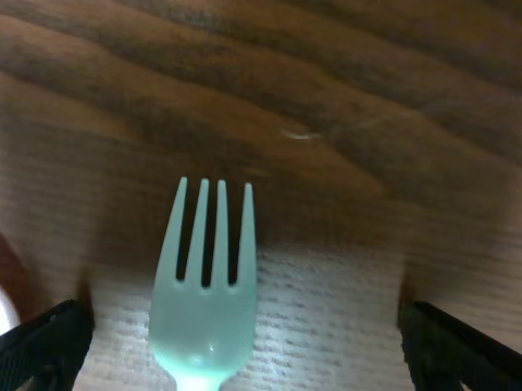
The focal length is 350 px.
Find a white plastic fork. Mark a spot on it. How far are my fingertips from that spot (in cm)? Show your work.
Where the fingertips would meet: at (237, 321), depth ≈ 9.5 cm
White plastic fork: at (202, 316), depth ≈ 8.3 cm
Forward = object depth − fingertip depth = 8.3 − 9.5 = -1.2 cm
Right of the fingertips ≈ -0.8 cm
Down from the fingertips ≈ -0.5 cm
Straight-line distance = √(forward² + right² + down²) = √((-1.2)² + (-0.8)² + (-0.5)²) = 1.5 cm
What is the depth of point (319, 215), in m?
0.089
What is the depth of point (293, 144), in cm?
8.4
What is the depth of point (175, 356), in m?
0.085
